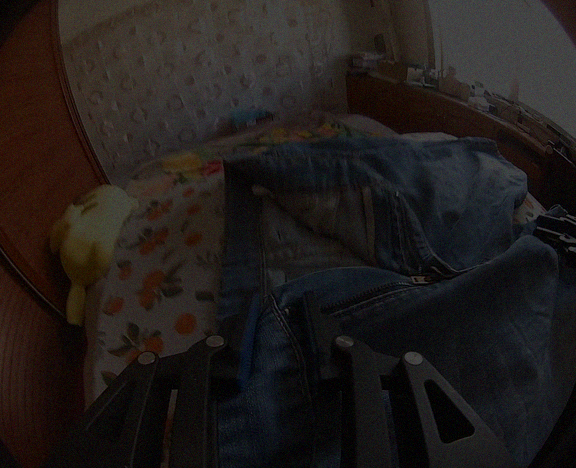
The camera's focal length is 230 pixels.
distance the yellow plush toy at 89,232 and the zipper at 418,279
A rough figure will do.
Straight line: 64 cm.
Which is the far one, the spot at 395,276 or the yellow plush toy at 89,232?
The yellow plush toy at 89,232, I'd say.
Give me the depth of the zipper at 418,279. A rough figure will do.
I'd say 15 cm.
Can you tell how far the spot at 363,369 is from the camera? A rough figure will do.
6 cm or so.
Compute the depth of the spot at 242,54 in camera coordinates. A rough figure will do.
Approximately 140 cm.
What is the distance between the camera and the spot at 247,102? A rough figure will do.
Approximately 169 cm.
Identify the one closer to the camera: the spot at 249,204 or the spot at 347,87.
The spot at 249,204 is nearer the lens.
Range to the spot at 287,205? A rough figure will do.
Maybe 21 cm.
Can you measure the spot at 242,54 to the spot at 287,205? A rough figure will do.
Around 188 cm, point to point.
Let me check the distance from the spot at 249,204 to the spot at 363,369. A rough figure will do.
About 20 cm apart.
